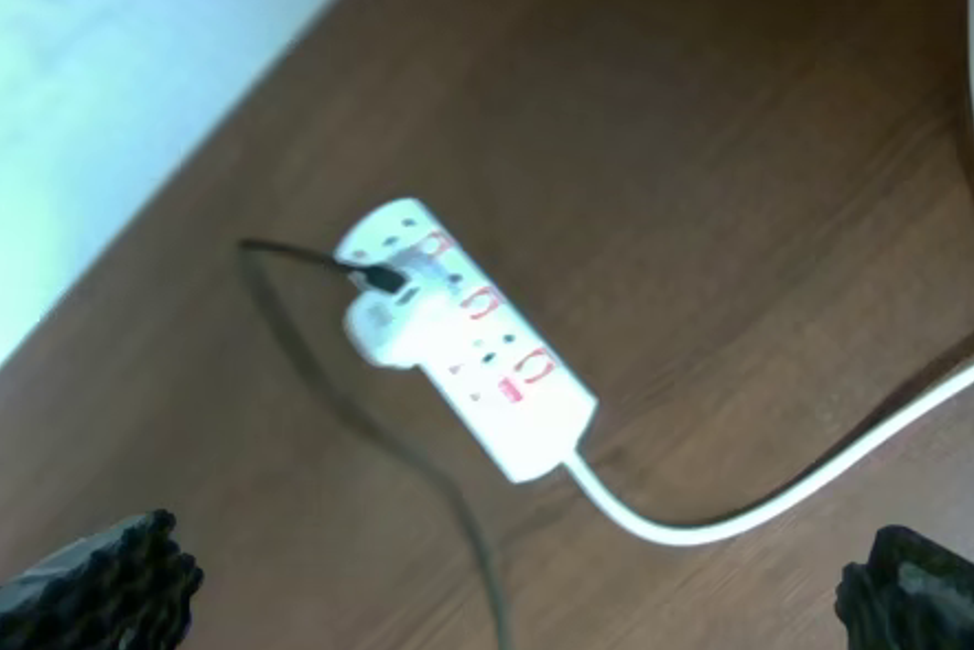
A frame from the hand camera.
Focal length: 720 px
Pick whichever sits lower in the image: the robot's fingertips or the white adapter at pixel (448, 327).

the robot's fingertips

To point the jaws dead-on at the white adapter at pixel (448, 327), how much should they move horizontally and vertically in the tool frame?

left 0.05m and down 0.13m

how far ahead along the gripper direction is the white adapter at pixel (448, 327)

roughly 0.32m

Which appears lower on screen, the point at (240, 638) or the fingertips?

the point at (240, 638)

